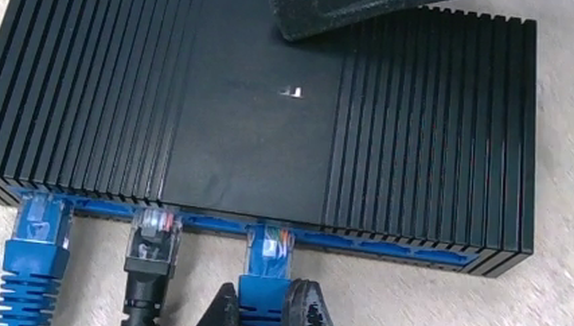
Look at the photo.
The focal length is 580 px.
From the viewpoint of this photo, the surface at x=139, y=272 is 13.5 cm away.
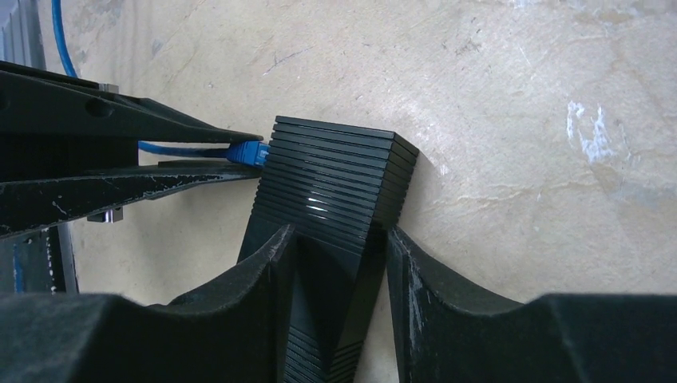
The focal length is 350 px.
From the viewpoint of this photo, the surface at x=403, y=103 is 16.6 cm away.
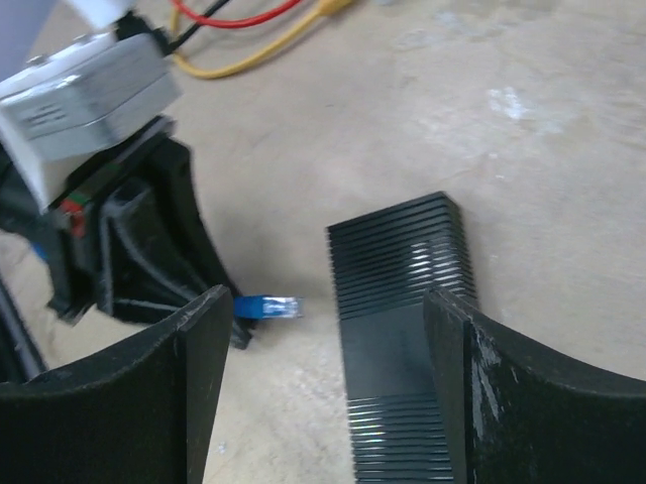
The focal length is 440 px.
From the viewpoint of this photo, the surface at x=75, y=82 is 12.9 cm away.
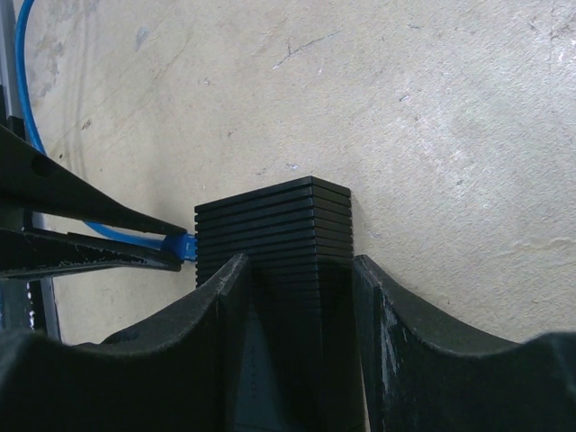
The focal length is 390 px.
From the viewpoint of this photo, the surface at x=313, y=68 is 18.4 cm away.
